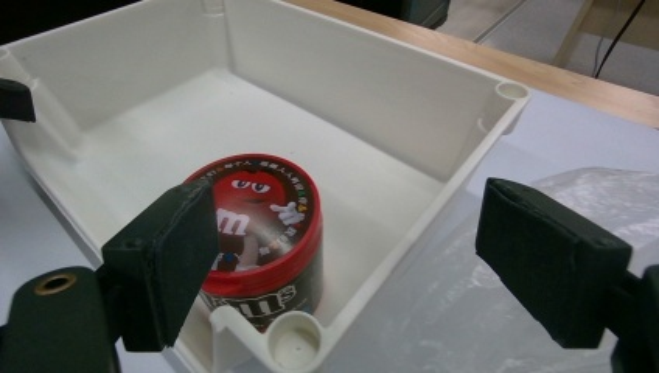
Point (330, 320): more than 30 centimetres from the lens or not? No
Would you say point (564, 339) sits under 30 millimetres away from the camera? No
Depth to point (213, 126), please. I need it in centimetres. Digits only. 29.4
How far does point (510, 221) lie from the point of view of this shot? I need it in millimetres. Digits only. 83
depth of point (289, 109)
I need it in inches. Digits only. 12.1
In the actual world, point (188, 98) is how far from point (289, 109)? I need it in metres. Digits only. 0.101
